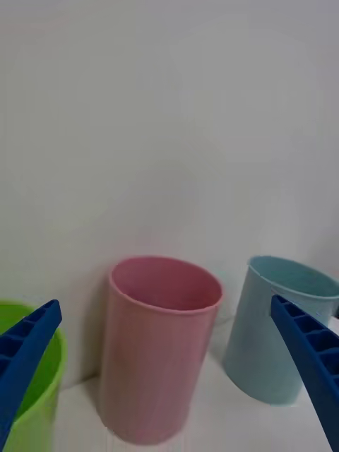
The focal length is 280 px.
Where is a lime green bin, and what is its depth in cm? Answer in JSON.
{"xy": [34, 409], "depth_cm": 18.3}
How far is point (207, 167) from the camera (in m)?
0.50
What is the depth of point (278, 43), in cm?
53.3
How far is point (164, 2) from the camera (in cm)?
37.4
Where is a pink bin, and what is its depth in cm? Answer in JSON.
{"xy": [155, 353], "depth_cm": 34.2}
